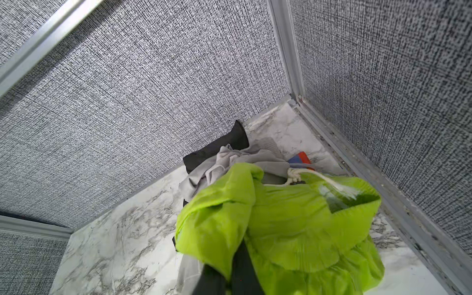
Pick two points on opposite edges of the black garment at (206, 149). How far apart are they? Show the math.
Actual size ≈ 25.2 cm
Edge pixels: (183, 160), (245, 132)
Apparent size = √((245 - 183)² + (160 - 132)²) = 68 px
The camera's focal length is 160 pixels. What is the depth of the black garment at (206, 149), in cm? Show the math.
Depth = focal length × actual size / apparent size = 160 × 25.2 / 68 = 59.3 cm
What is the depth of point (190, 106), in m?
0.548
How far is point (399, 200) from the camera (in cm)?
34.2
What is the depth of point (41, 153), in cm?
54.2
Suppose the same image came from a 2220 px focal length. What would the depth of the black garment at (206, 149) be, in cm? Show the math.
Depth = focal length × actual size / apparent size = 2220 × 25.2 / 68 = 822.7 cm
